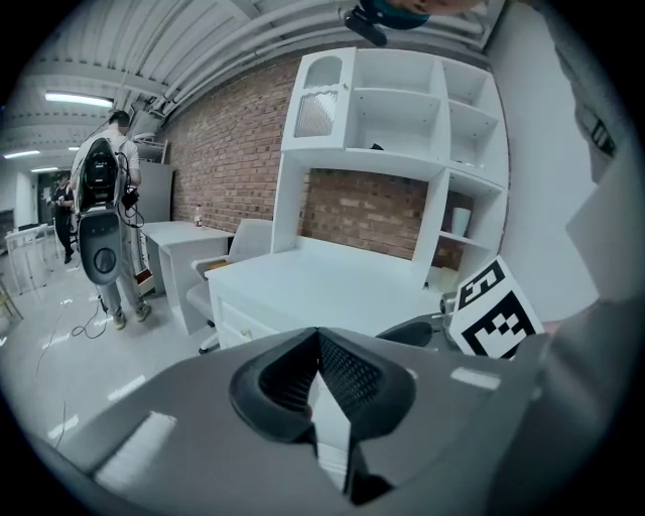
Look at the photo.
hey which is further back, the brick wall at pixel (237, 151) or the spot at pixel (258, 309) The brick wall at pixel (237, 151).
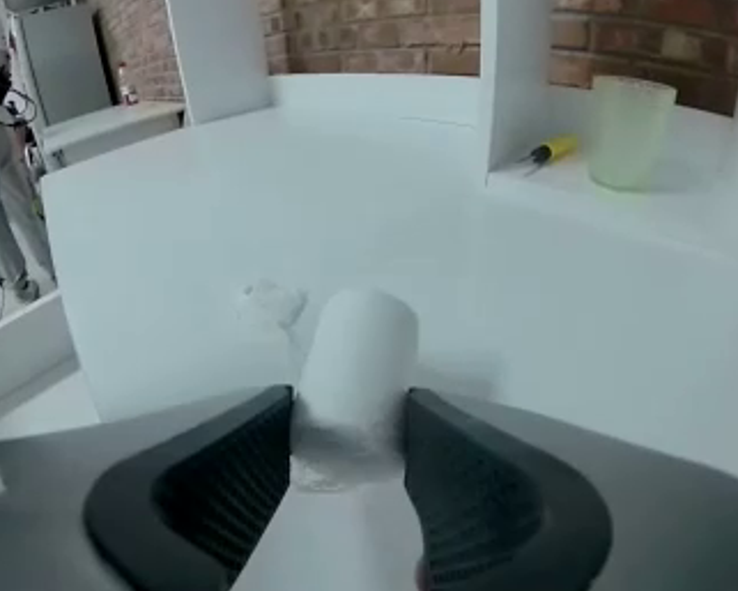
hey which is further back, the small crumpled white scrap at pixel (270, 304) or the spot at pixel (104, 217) The spot at pixel (104, 217).
